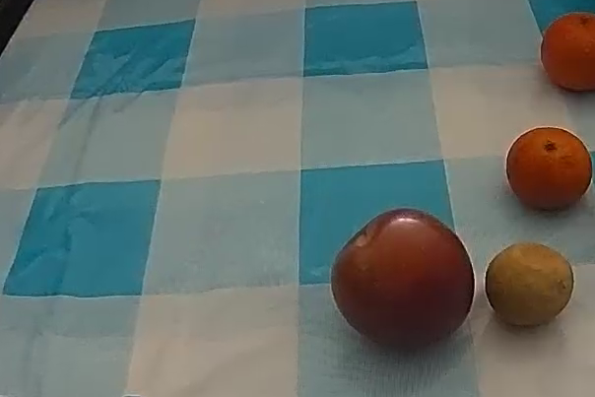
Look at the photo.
Q1. Would a finger opening of 4 cm be wide enough for the yellowish fruit located at x=527, y=283? (Y/N)
A1. Y

Q2. Consider the dark red apple located at x=402, y=278. Is the yellowish fruit located at x=527, y=283 to its right or its left in the image?
A2. Right

